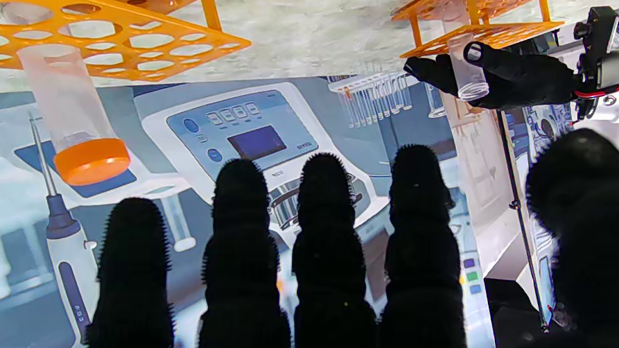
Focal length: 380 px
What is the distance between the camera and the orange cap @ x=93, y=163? Roughly 19.8 cm from the viewpoint.
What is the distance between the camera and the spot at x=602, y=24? Its depth is about 35.5 cm.
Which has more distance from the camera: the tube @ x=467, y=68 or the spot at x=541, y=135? I think the spot at x=541, y=135.
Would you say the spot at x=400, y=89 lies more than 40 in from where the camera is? yep
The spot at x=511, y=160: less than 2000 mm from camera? yep
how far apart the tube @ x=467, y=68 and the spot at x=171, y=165 Straight line: 51.2 cm.
